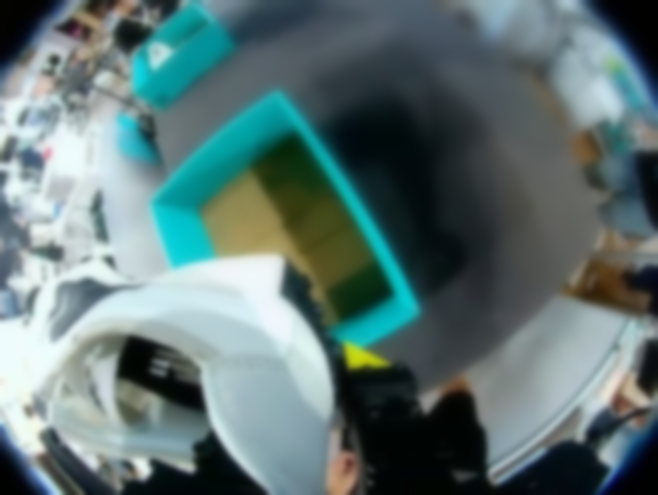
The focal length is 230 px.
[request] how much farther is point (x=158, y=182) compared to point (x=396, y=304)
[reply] 64.2 centimetres
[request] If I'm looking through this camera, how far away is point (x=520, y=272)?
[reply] 35.9 centimetres
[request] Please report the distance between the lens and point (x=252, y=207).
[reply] 43.4 centimetres
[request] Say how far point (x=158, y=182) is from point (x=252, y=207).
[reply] 98.2 centimetres
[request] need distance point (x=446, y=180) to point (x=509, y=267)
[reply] 21.8 centimetres
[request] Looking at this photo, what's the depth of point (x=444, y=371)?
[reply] 38.5 centimetres
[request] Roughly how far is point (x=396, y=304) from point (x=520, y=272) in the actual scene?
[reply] 29.8 centimetres
